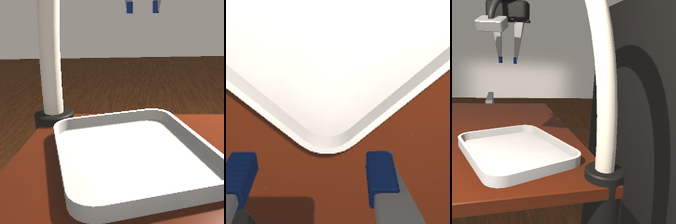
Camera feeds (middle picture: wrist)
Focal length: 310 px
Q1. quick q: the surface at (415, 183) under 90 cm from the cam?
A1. yes

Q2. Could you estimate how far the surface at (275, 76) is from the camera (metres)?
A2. about 0.34 m

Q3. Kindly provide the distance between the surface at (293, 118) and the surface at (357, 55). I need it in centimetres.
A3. about 11 cm

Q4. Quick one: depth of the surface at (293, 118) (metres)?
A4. about 0.36 m

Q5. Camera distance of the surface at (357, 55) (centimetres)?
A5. about 32 cm

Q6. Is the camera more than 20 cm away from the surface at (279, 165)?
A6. yes

